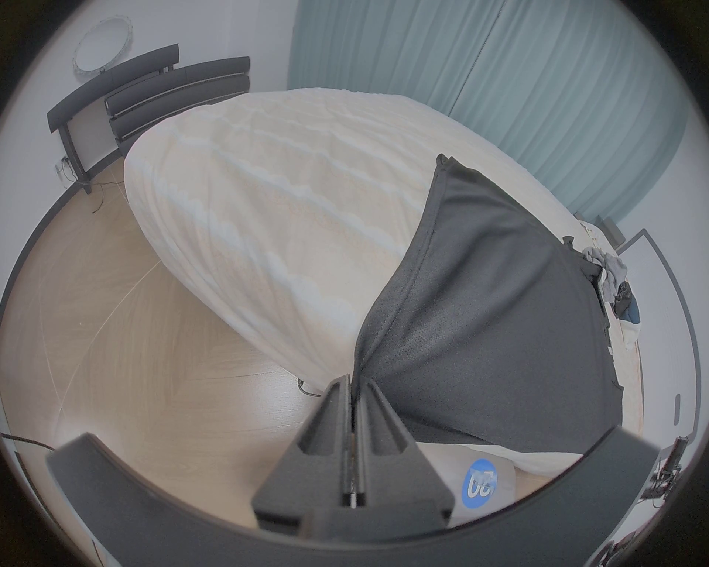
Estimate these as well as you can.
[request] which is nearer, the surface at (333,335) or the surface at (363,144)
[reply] surface at (333,335)
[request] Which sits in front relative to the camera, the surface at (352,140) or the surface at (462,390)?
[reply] surface at (462,390)
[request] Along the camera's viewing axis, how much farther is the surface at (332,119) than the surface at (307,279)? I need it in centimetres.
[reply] 15.9
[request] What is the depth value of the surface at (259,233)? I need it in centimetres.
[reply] 14.0
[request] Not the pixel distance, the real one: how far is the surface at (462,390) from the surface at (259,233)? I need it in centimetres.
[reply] 19.8
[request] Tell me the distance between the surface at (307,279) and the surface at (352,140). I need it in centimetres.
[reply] 24.9
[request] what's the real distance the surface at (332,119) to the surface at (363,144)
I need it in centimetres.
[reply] 11.7
